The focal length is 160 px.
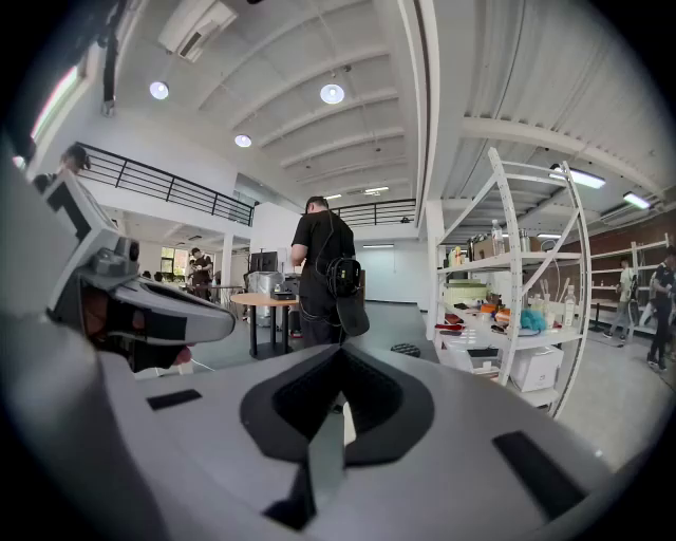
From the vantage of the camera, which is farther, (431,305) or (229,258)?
(229,258)

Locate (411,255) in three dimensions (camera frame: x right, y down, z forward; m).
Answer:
(2.415, -0.447, 5.359)

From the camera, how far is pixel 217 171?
4.066 m

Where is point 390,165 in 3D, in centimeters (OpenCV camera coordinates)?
(183.8, -393.5, 542.8)

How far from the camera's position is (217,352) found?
1.611 meters

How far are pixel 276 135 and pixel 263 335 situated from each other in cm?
569.3

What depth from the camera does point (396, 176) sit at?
6109 mm

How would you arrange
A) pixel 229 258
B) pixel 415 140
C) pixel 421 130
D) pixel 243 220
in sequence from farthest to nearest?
pixel 243 220
pixel 229 258
pixel 415 140
pixel 421 130

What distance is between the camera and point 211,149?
3.735 m

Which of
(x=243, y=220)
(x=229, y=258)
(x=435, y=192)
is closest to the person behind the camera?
(x=435, y=192)

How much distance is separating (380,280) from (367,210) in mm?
2518

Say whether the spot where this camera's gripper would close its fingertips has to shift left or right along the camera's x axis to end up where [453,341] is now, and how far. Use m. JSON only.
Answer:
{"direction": "right", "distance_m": 1.239}

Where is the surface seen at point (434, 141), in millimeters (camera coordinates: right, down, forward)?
(905, -1246, 1205)

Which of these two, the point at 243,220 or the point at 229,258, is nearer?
the point at 229,258

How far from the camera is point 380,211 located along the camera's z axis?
5.131m

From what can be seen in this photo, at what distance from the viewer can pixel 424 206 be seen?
8.755ft

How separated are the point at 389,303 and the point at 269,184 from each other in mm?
6553

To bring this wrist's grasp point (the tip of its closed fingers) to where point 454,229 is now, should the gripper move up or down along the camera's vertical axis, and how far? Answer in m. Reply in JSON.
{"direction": "up", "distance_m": 0.440}

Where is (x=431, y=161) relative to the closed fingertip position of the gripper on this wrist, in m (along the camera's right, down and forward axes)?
(1.039, -1.291, 1.416)

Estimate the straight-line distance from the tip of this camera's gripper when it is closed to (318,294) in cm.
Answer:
101.1

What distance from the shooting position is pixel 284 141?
14.606 ft

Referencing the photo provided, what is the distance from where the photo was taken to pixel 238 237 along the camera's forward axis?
505.8 centimetres

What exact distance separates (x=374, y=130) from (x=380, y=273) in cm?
478.6

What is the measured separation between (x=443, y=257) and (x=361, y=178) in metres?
5.685

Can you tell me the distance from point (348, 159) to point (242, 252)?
5.889 m

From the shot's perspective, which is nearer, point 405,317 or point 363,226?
point 405,317

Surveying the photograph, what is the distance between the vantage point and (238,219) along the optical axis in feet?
17.778
